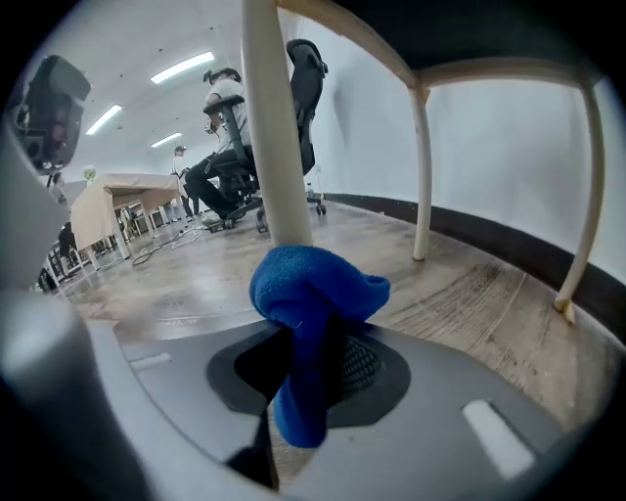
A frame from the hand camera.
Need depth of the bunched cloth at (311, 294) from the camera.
Close to 8.6 cm.
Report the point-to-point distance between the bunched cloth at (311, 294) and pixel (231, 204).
Around 122.7 cm, point to point.
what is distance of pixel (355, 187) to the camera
About 92.0 cm.
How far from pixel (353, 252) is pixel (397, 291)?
Just about 17.4 cm.
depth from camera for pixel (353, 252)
39.0 cm from the camera.
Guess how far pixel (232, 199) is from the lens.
It's about 109.3 cm away.
